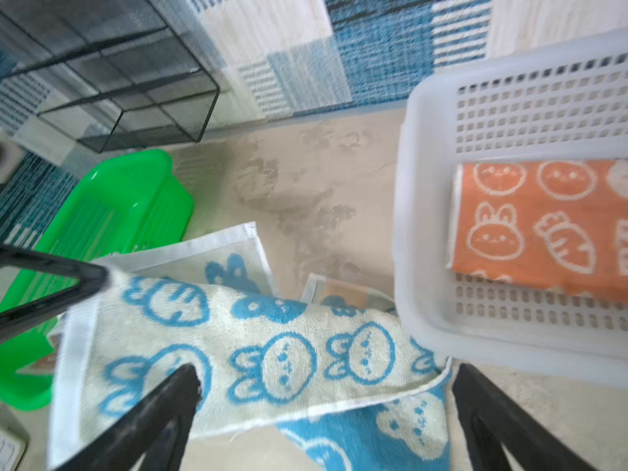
distance from camera to the orange-and-white cloth located at (x=596, y=228)? around 24.9 cm
what's the side-to-side gap from the fingers to the basket located at (x=606, y=95) 27.4 cm right
How far in the gripper's pointing direction does the basket located at (x=606, y=95) lie beyond the fingertips? around 21.9 cm
You're trying to reach the orange-and-white cloth located at (x=596, y=228). Move left or right? right
